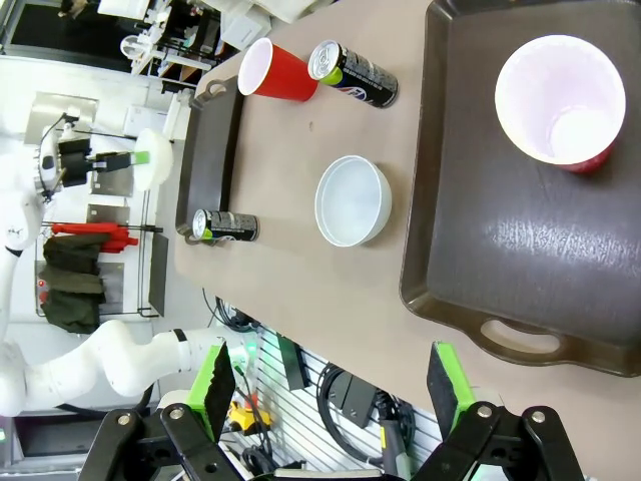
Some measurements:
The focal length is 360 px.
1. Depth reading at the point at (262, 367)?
3.0 feet
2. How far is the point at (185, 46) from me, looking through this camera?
8.7 feet
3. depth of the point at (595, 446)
0.8 feet
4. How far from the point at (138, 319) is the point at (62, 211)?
5.7 feet
